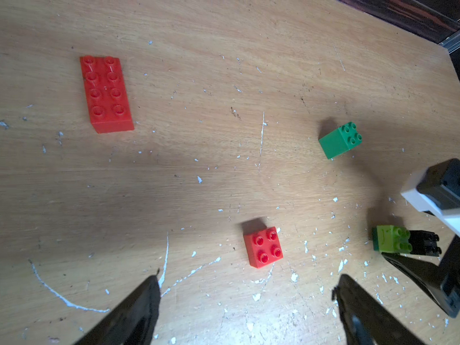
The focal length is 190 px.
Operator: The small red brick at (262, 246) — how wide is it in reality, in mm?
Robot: 36 mm
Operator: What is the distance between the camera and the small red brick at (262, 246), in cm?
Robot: 20 cm
